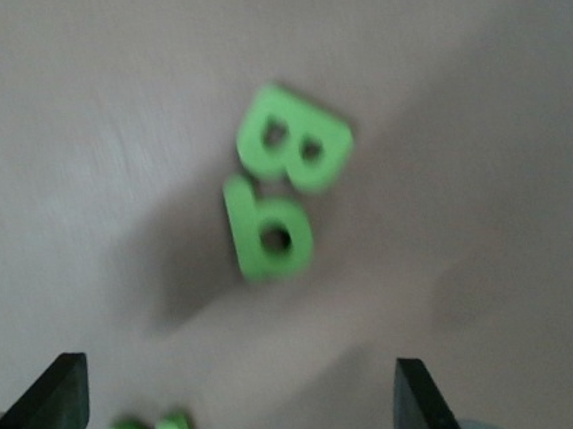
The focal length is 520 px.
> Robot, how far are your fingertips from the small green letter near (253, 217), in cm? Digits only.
5.3
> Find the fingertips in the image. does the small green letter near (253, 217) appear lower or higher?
higher
